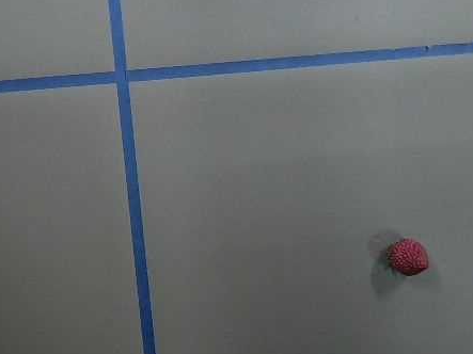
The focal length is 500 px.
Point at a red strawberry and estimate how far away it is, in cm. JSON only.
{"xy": [409, 260], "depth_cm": 40.8}
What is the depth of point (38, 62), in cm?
41.1
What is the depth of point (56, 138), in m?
0.413
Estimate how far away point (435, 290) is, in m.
0.439
